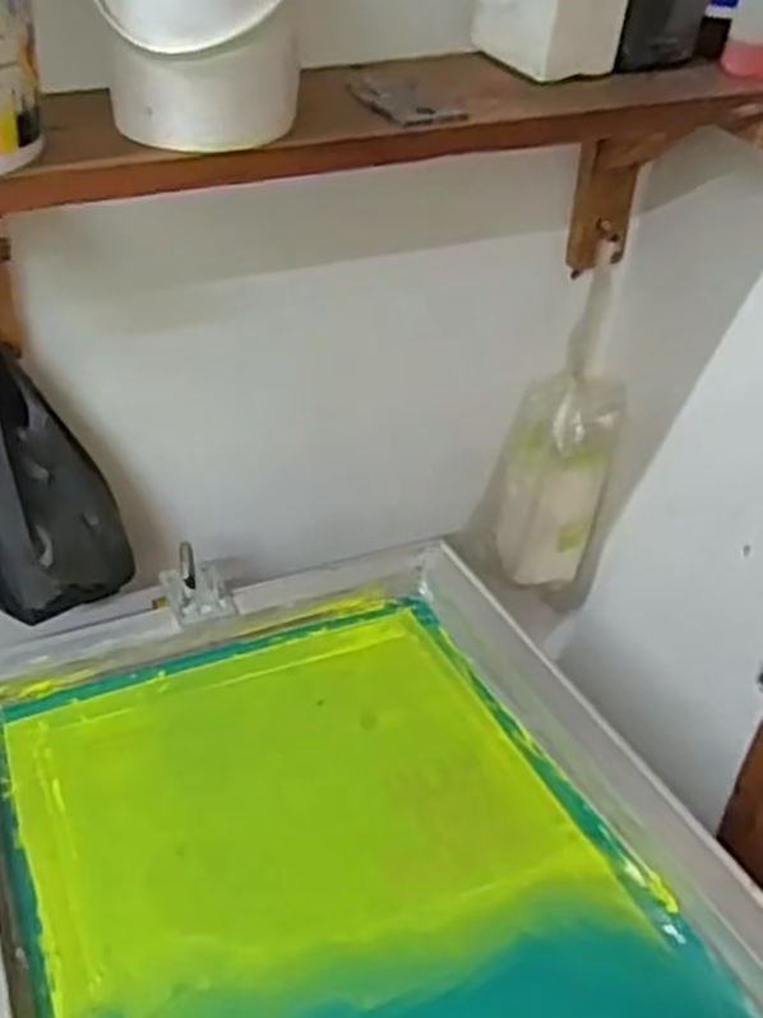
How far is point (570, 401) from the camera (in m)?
0.954
